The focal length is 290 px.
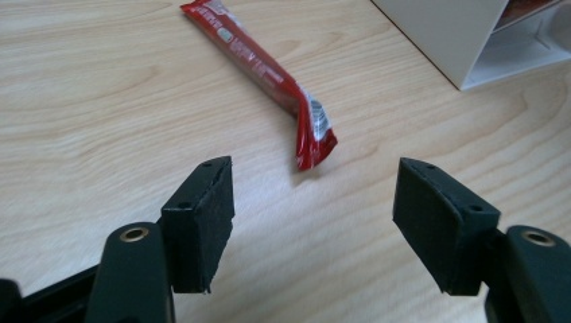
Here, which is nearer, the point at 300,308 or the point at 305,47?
the point at 300,308

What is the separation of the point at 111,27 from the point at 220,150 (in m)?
0.113

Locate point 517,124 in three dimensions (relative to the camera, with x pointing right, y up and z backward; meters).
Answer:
(0.150, 0.024, -0.188)

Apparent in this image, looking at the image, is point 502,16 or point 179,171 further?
point 502,16

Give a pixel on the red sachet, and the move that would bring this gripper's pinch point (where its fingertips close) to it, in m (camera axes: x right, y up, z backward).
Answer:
[270,74], offset (-0.018, 0.055, -0.045)

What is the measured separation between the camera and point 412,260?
0.129m

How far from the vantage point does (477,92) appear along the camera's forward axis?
0.655 ft

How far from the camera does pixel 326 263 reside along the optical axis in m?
0.122

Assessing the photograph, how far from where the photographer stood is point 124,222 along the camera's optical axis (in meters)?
0.119

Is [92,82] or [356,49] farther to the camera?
[356,49]

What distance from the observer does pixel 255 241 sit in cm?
12.3

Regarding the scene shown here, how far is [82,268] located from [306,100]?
0.117m

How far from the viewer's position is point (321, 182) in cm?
14.3

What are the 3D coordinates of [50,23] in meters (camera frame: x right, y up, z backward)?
(-0.140, 0.082, -0.172)

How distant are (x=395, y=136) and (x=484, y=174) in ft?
0.173

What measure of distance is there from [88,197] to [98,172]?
0.47 inches

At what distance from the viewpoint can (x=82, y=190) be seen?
0.123 metres

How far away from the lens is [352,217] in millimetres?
135
